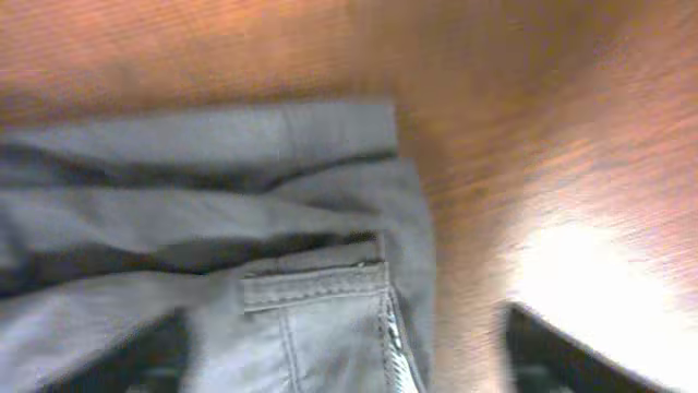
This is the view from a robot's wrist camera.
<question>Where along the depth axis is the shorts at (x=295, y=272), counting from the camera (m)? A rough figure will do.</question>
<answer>0.14m</answer>
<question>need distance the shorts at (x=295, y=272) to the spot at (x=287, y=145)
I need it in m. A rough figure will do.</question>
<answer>0.05m</answer>
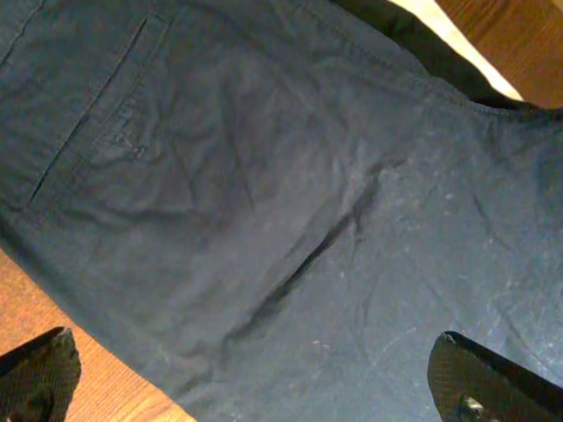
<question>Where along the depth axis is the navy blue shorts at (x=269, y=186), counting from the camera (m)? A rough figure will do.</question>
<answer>0.25m</answer>
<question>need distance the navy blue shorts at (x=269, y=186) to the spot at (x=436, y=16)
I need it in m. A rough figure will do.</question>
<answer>0.18m</answer>
